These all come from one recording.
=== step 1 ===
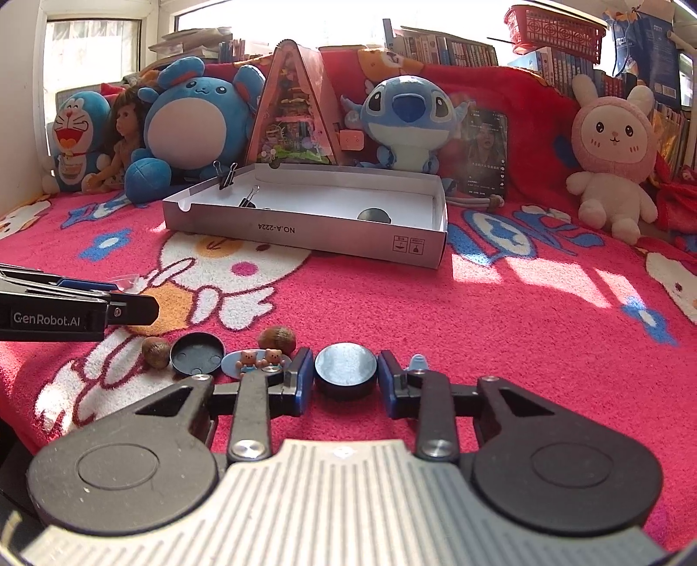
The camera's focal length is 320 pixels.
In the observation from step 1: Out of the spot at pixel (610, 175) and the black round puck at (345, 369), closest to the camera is the black round puck at (345, 369).
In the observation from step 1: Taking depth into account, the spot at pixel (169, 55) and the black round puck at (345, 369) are 88.4 cm apart.
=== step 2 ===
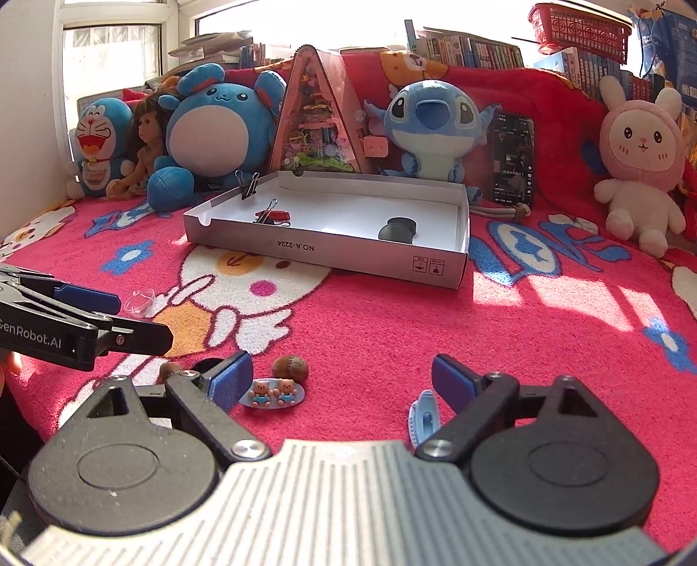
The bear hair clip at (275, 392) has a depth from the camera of 16.6 cm.
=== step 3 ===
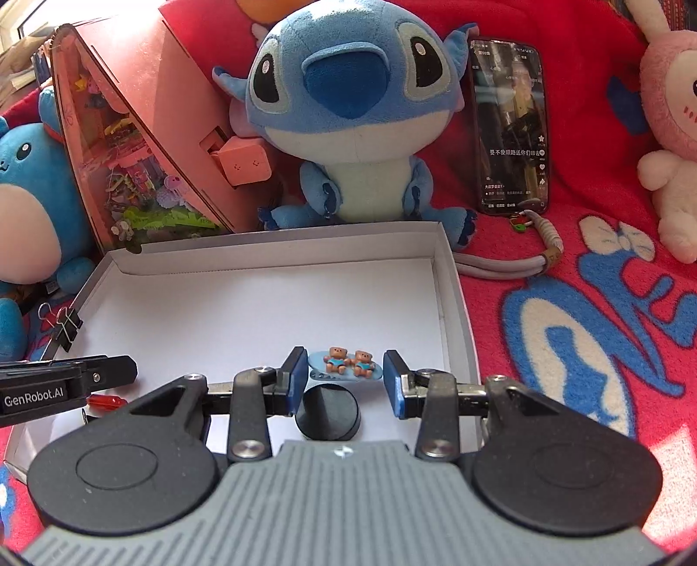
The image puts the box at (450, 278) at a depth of 17.9 cm.
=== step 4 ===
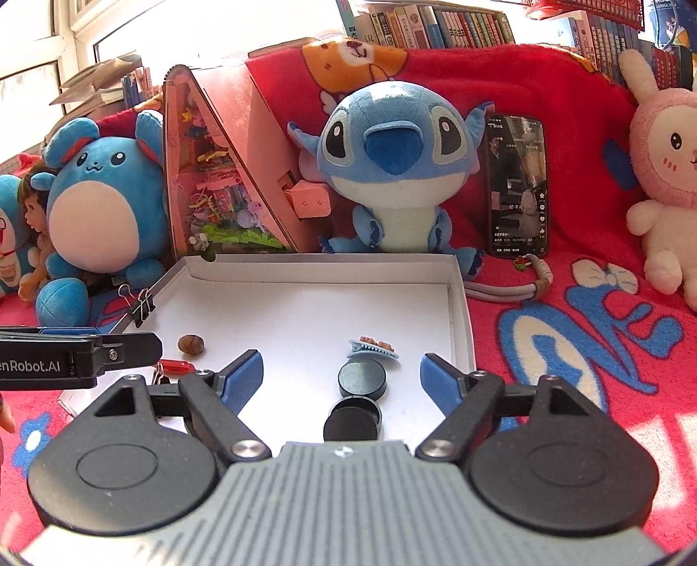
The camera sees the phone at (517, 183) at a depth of 31.2 cm.
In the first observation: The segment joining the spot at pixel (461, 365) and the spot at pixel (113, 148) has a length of 73.9 cm.
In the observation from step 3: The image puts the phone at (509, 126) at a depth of 23.4 cm.
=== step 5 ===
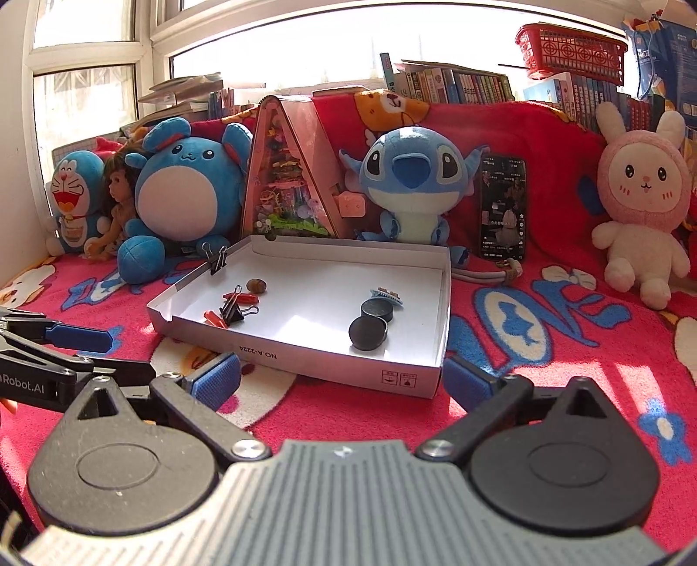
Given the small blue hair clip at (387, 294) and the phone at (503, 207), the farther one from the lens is the phone.
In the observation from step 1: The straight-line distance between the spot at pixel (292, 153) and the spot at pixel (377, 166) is 13.7 cm.
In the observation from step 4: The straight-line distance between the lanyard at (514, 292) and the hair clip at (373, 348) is 13.9 cm.
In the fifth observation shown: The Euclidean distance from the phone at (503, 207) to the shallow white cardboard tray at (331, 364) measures 35.7 cm.
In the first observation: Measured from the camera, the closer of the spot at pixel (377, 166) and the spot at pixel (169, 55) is the spot at pixel (377, 166).
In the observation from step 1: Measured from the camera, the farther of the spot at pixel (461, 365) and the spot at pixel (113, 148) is the spot at pixel (113, 148).
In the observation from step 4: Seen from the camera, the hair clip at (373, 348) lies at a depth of 23.0 cm.
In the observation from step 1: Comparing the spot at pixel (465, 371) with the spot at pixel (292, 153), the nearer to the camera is the spot at pixel (465, 371).
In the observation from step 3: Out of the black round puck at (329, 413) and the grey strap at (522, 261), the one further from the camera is the grey strap.
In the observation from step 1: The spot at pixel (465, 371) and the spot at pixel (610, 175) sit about 46.0 cm from each other.
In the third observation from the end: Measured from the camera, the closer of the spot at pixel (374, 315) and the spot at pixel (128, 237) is the spot at pixel (374, 315).
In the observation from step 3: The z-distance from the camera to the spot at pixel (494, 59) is 21.0 cm.
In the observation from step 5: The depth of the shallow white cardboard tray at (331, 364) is 24.3 cm.
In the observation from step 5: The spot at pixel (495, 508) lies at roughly 3.8 cm from the camera.
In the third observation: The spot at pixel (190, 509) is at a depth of 3.7 cm.
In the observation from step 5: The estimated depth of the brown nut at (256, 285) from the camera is 37.5 cm.
